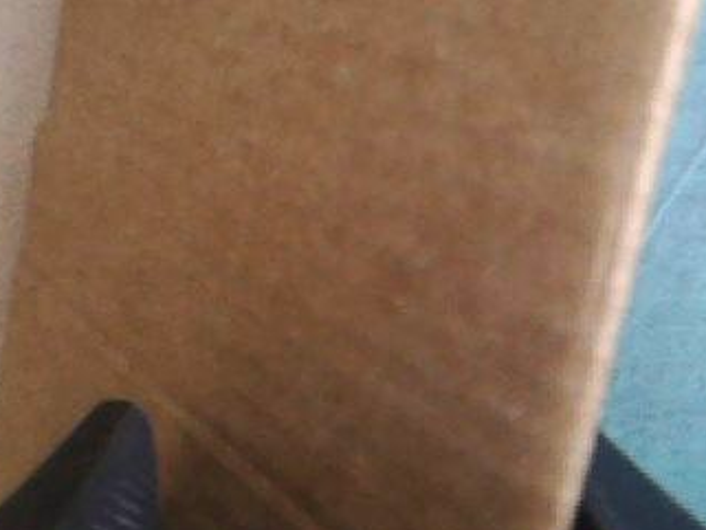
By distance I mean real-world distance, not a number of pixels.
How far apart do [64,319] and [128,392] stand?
24mm

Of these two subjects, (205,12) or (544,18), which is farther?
(205,12)

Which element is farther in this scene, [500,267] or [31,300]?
[31,300]

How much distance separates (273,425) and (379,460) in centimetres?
1.7

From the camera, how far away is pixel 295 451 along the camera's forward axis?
0.116 metres

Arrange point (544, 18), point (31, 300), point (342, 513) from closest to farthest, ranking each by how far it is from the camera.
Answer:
point (544, 18) → point (342, 513) → point (31, 300)

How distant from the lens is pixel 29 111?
6.95 inches

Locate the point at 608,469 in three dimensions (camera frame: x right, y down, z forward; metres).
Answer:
(0.023, 0.019, 0.102)

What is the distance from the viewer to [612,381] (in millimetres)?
193

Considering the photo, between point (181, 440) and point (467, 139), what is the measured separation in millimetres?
60

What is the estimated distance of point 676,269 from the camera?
19.1cm

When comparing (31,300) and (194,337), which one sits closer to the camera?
(194,337)

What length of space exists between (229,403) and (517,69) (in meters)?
0.055

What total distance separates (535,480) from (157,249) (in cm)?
6.6

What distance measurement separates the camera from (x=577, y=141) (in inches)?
3.36

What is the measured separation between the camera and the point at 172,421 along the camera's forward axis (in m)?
0.135

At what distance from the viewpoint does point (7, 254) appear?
0.181 metres

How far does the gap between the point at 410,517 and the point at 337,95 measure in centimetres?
4.1

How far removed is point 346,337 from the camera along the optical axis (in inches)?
4.31

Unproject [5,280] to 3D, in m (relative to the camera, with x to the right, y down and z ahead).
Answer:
(-0.058, 0.003, 0.182)

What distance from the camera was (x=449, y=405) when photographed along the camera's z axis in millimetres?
98

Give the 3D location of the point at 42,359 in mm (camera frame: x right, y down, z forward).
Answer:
(-48, 15, 169)

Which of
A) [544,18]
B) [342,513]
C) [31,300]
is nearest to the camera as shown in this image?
[544,18]
